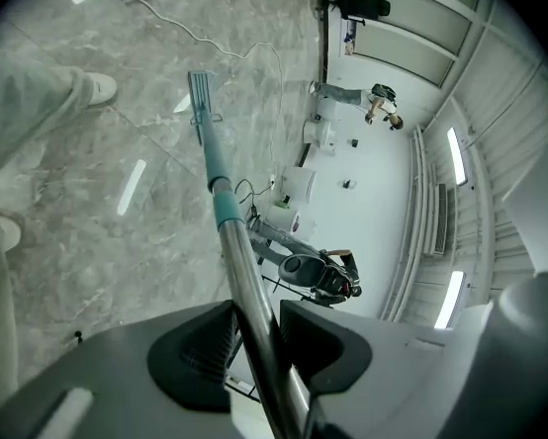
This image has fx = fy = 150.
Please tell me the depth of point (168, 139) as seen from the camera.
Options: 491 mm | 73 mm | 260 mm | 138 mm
491 mm
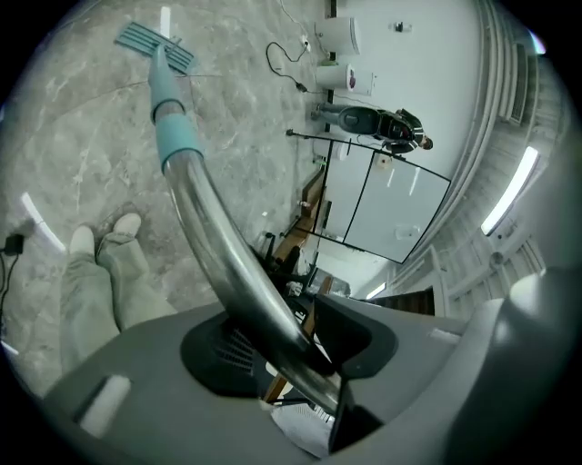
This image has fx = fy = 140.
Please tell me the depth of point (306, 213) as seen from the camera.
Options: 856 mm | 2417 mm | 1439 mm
2417 mm
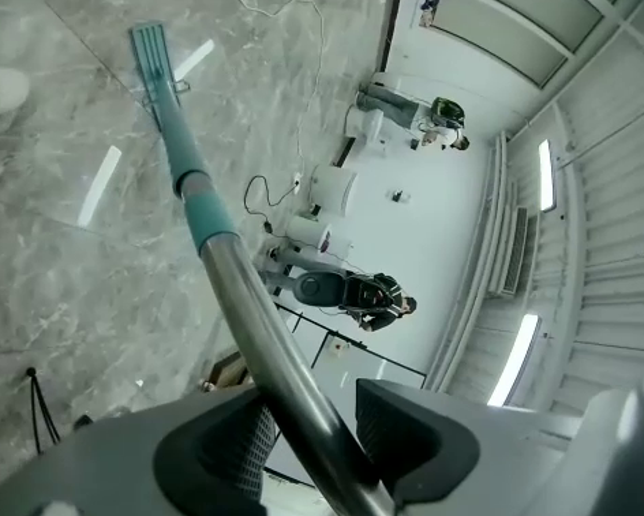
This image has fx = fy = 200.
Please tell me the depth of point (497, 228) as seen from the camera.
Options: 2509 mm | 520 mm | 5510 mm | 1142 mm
2509 mm
